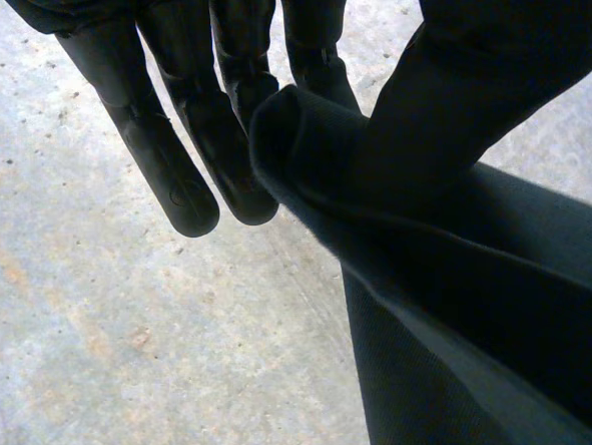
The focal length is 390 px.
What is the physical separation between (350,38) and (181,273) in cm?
51.2

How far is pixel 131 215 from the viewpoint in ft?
1.983

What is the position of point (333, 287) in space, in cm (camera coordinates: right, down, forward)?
(6.0, 10.4, 63.3)

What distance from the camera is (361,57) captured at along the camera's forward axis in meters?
0.719

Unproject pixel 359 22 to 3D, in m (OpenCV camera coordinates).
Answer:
(0.117, -0.372, 0.732)

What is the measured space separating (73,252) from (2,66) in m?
0.317

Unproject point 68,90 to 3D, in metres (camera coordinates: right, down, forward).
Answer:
(-0.361, -0.209, 0.625)

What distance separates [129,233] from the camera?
0.599 m

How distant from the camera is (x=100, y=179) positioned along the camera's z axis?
0.607m

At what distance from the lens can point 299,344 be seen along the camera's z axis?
0.608 m

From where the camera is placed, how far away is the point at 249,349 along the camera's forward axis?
59.5 cm

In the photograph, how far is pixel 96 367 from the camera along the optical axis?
55.8 centimetres

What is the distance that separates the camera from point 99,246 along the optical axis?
58.9 cm

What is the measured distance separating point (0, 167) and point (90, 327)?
27.6 cm

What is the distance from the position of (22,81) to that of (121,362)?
462mm

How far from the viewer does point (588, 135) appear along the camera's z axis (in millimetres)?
775

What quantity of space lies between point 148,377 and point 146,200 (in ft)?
0.863

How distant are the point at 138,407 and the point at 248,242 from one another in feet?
0.940
